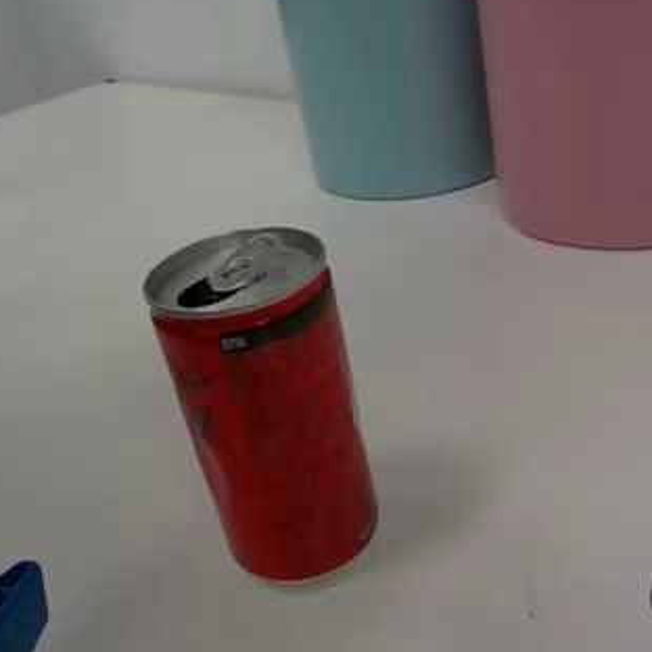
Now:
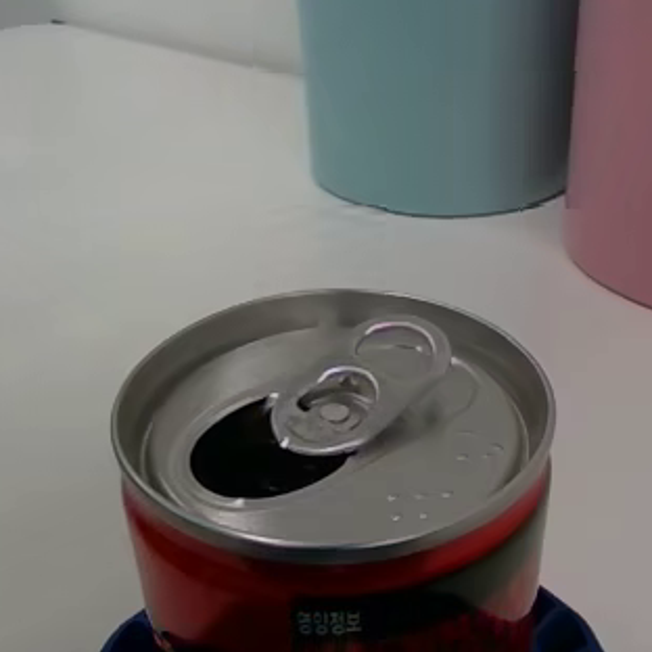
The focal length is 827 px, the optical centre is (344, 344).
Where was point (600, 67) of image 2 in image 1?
[491, 75]
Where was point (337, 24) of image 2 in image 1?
[313, 62]
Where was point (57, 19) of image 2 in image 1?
[109, 78]
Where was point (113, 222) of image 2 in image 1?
[163, 227]
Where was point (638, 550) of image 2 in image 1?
[501, 384]
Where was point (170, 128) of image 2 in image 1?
[204, 155]
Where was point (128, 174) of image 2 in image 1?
[172, 193]
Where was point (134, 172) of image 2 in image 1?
[177, 191]
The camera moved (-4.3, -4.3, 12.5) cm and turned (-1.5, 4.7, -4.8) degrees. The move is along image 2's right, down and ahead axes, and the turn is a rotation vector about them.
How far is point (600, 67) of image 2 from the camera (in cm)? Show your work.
Same point in image 1: (491, 75)
Lens distortion: small
With the camera's turn undone = (491, 75) rotated by (1.5, -4.7, 4.8) degrees = (446, 65)
Disparity in x = 446 - 600 = -154 px
Pixels from centre = 446 - 344 = 102 px
Depth = (focal length × move right - pixels from centre × move ahead) / disparity = (827 × (-4.3) - 102 × 12.5) / (-154) = (-3556.1 - 1275) / (-154) = -4831.1 / (-154) = 31.4 cm
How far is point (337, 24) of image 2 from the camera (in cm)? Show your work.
Same point in image 1: (313, 62)
Lens distortion: small
With the camera's turn undone = (313, 62) rotated by (1.5, -4.7, 4.8) degrees = (269, 32)
Disparity in x = 269 - 337 = -68 px
Pixels from centre = 269 - 344 = -75 px
Depth = (focal length × move right - pixels from centre × move ahead) / disparity = (827 × (-4.3) - (-75) × 12.5) / (-68) = (-3556.1 - (-937.5)) / (-68) = -2618.6 / (-68) = 38.5 cm
